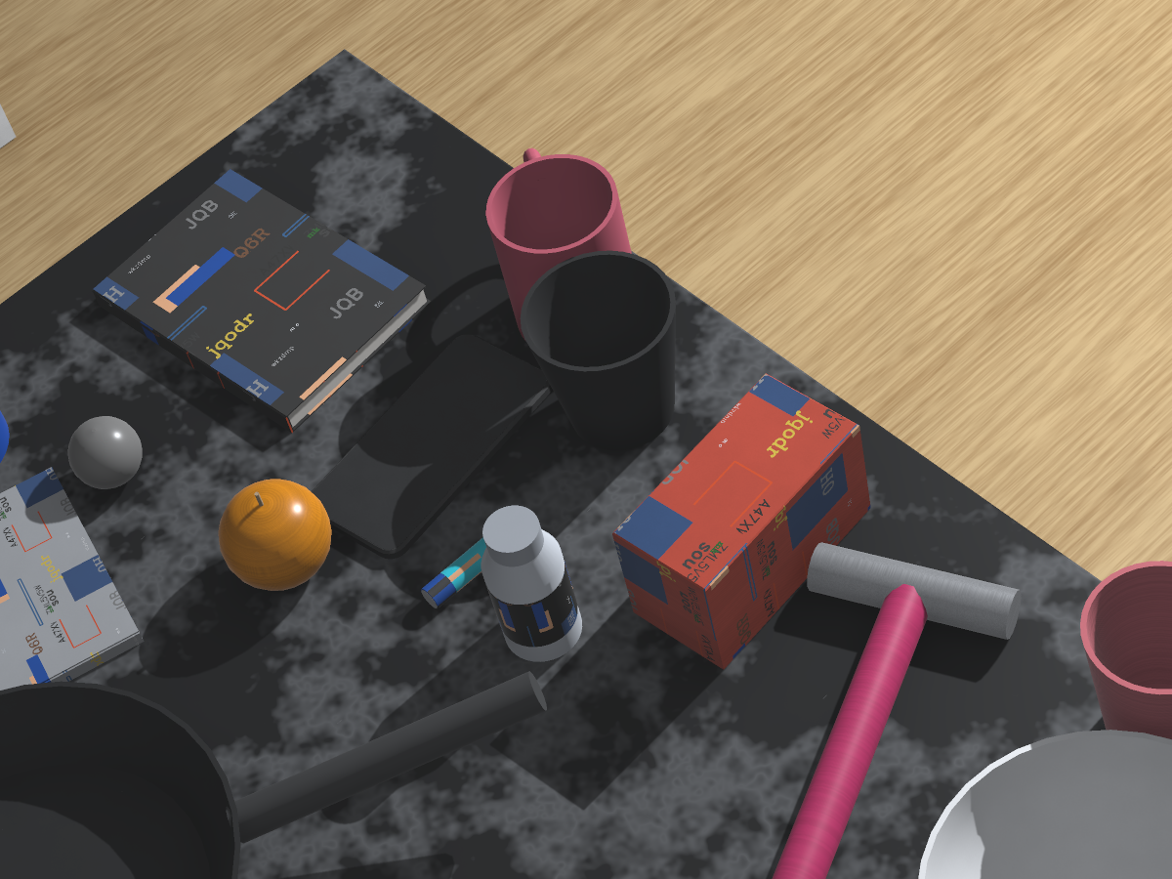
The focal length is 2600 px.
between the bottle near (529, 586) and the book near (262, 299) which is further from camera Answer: book
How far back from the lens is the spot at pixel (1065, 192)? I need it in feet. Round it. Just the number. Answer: 9
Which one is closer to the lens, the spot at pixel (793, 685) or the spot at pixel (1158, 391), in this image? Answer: spot at pixel (793, 685)
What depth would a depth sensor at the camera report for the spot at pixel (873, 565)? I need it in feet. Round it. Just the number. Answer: 5
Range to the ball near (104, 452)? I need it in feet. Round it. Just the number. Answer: 5
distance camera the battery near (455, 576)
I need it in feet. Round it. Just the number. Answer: 5
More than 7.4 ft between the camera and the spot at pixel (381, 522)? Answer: Nope.
